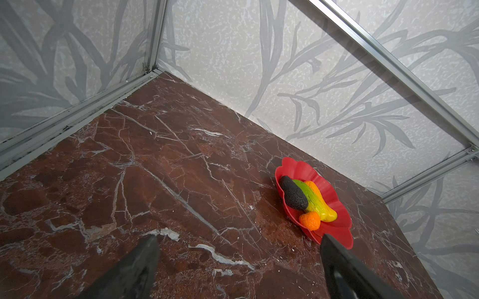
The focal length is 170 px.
[INFO] the small orange ball depth from viewpoint: 399 mm
[INFO] sideways move to the small orange ball: 173 mm to the right
